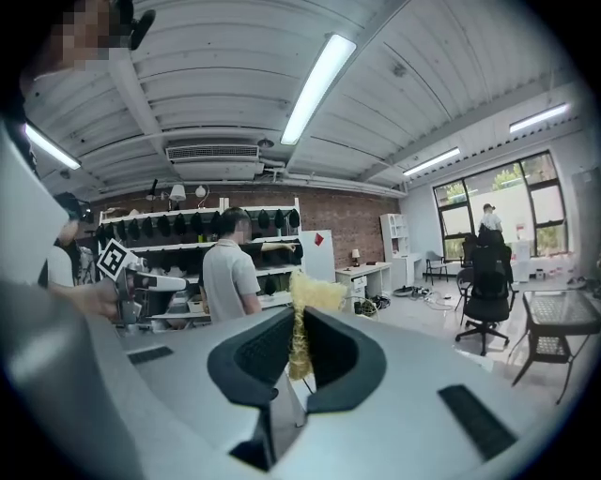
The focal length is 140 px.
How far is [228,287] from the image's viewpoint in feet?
2.473

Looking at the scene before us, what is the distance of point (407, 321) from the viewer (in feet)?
5.426

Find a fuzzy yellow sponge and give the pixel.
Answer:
(309, 294)

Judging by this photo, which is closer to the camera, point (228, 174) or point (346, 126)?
point (346, 126)

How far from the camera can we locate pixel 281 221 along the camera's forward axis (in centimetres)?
188.4

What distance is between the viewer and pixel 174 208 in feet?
4.980

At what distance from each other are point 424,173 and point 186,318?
596.9 cm

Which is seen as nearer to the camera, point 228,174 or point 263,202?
point 228,174

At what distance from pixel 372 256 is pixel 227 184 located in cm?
360.0

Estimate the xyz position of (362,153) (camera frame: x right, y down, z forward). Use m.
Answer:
(1.176, -1.592, 2.309)

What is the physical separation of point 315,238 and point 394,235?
2.612 metres

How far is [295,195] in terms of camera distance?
276.3 centimetres

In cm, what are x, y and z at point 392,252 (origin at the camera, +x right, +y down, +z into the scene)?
(241.2, 39.0, 325.7)

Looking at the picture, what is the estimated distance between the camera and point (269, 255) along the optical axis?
6.447 feet

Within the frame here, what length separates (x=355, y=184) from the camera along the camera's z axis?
112.86 inches

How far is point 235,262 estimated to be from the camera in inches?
30.01

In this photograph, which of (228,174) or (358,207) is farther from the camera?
(358,207)

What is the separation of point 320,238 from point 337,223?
1.104 metres
